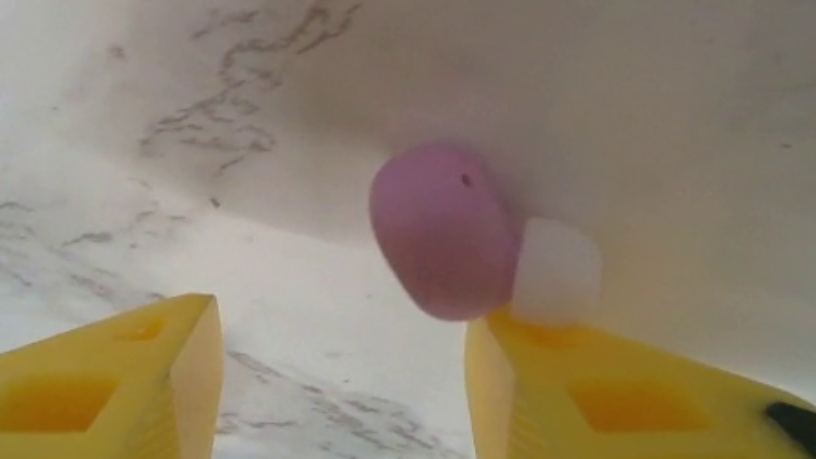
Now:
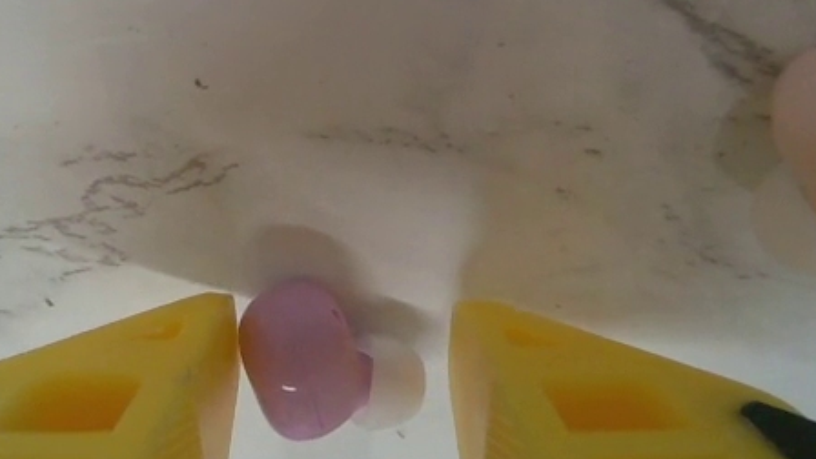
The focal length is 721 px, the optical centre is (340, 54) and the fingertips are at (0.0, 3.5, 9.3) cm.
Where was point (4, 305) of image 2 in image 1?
[177, 210]
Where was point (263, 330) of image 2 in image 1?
[392, 201]
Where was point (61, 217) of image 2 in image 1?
[205, 100]
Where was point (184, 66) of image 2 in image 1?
out of view
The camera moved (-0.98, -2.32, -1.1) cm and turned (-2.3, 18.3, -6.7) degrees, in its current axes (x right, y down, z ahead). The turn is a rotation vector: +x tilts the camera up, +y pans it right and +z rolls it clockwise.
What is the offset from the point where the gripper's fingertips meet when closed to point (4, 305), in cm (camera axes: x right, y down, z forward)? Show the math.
Same point in image 1: (177, 210)
Lens distortion: small
Without the rotation = (177, 210) rotated by (2.3, -18.3, 6.7) degrees = (-110, 162)
Shift in y = 162 - 305 = -143 px
Pixels from centre = 162 - 54 = 108 px
Depth = (focal length · move down - pixels from centre · move ahead) / shift = (721 · (-2.32) - 108 · (-1.1)) / (-143) = (-1672.72 - (-118.8)) / (-143) = -1553.92 / (-143) = 10.9 cm
Right of the camera = (x - centre x) · depth / focal length = (4 - 340) · 10.9 / 721 = -5.1 cm
Down from the camera = (y - centre y) · depth / focal length = (305 - 54) · 10.9 / 721 = 3.8 cm
From the fingertips = (right, down, depth) - fingertips = (-5.1, 3.8, 10.9) - (0.0, 3.5, 9.3) = (-5.1, 0.3, 1.6) cm
Between the fingers? no
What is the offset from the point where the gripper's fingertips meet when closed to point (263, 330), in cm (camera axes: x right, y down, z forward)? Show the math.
Same point in image 1: (392, 201)
Lens distortion: small
Without the rotation = (392, 201) rotated by (2.3, -18.3, 6.7) degrees = (142, 167)
Shift in y = 167 - 330 = -163 px
Pixels from centre = 167 - 54 = 113 px
Depth = (focal length · move down - pixels from centre · move ahead) / shift = (721 · (-2.32) - 113 · (-1.1)) / (-163) = (-1672.72 - (-124.3)) / (-163) = -1548.42 / (-163) = 9.5 cm
Right of the camera = (x - centre x) · depth / focal length = (263 - 340) · 9.5 / 721 = -1.0 cm
Down from the camera = (y - centre y) · depth / focal length = (330 - 54) · 9.5 / 721 = 3.6 cm
From the fingertips = (right, down, depth) - fingertips = (-1.0, 3.6, 9.5) - (0.0, 3.5, 9.3) = (-1.0, 0.1, 0.2) cm
Between the fingers? yes
